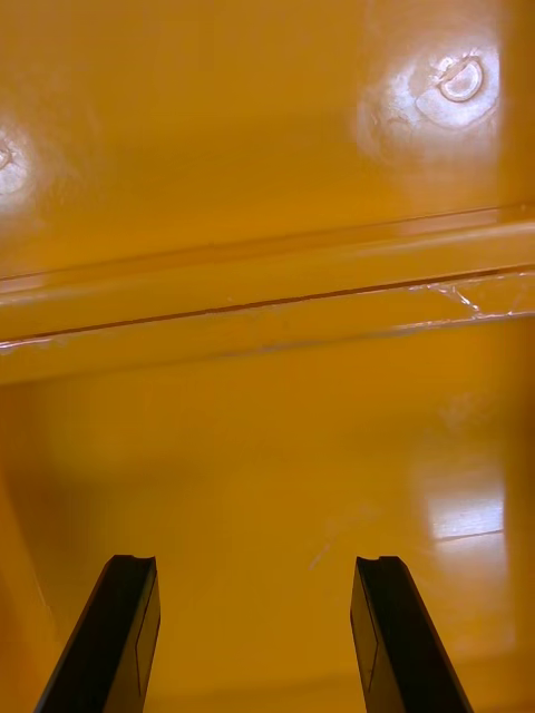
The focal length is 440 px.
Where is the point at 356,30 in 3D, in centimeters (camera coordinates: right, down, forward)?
(4.1, -13.8, 18.4)

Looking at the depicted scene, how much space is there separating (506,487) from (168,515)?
0.19 metres

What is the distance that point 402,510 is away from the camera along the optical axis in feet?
0.80

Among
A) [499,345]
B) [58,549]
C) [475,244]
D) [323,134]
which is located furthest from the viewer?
[58,549]

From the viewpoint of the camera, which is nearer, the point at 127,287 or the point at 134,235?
the point at 127,287

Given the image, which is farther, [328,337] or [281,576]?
[281,576]

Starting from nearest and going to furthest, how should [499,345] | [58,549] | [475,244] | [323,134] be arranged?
[475,244], [323,134], [499,345], [58,549]

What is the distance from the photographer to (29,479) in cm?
23.4

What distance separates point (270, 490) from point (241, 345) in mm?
117

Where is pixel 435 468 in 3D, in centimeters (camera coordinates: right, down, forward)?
(9.6, 6.1, 23.8)

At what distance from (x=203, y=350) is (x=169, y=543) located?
0.479 feet

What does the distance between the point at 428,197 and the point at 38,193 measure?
178mm

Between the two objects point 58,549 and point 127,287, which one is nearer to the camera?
point 127,287

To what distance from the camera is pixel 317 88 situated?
0.19 meters

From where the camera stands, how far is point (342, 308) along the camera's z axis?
0.15 m

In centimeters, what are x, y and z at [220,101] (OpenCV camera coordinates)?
(-1.6, -11.0, 19.0)

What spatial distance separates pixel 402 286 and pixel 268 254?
47 millimetres

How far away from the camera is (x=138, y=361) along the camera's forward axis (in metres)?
0.15

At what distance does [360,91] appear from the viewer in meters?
0.19

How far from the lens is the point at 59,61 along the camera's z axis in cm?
18.4

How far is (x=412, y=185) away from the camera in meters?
0.20

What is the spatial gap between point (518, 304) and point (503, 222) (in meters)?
0.03

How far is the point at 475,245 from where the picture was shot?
0.473ft
